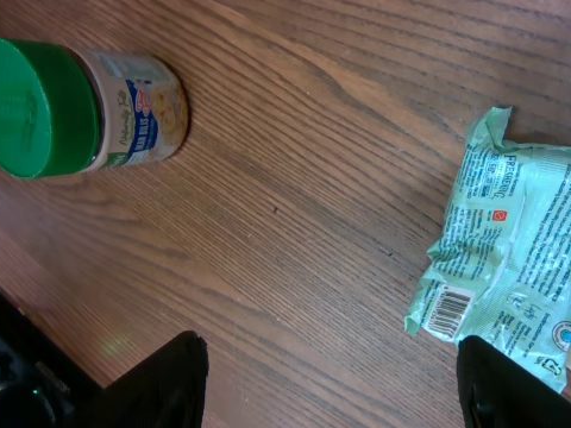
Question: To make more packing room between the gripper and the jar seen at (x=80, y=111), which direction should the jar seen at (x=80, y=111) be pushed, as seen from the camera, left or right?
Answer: left

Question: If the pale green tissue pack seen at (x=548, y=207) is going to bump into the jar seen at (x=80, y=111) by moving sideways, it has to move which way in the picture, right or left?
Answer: left

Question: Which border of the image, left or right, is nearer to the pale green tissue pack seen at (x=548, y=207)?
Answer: right

